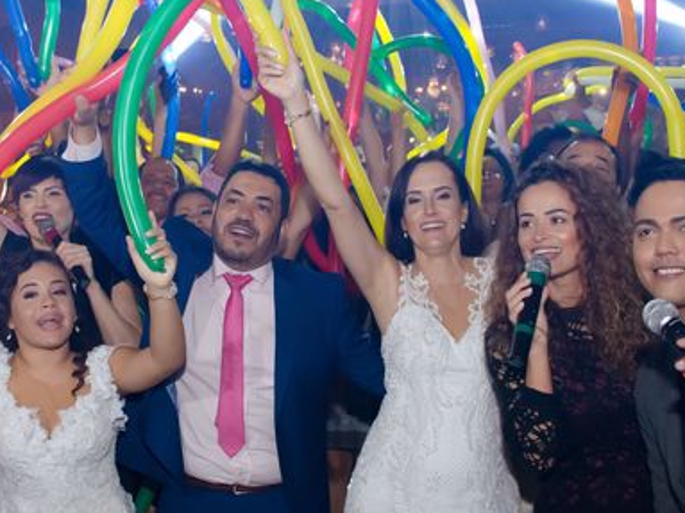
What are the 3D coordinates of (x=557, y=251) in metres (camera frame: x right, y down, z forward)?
(0.56, -0.01, 2.47)

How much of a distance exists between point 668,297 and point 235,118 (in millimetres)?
2153

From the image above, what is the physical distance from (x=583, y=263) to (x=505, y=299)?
0.23 meters

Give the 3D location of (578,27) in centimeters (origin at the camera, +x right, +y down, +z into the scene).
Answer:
(311, -303, 1273)

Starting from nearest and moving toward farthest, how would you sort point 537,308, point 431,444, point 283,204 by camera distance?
point 537,308 < point 431,444 < point 283,204

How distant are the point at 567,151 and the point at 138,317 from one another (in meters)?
1.61

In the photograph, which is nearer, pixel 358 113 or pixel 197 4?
pixel 197 4

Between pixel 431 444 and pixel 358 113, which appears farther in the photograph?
pixel 358 113

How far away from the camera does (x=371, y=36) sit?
10.0ft

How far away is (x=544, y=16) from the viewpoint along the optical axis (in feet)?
41.9

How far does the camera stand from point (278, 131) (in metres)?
3.07

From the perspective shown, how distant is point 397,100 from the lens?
390cm

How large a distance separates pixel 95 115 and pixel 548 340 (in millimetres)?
1562

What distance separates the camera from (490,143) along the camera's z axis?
4131mm

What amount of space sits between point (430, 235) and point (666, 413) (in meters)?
0.83

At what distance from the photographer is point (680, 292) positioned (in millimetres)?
1951

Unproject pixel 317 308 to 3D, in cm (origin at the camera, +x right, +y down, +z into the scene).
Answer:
(-8, 16, 288)

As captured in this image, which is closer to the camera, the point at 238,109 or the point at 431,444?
the point at 431,444

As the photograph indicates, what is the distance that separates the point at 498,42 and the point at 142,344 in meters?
10.9

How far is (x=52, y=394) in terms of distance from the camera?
2561 mm

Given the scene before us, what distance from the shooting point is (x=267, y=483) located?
2752mm

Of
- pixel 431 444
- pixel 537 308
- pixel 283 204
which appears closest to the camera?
pixel 537 308

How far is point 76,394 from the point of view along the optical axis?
101 inches
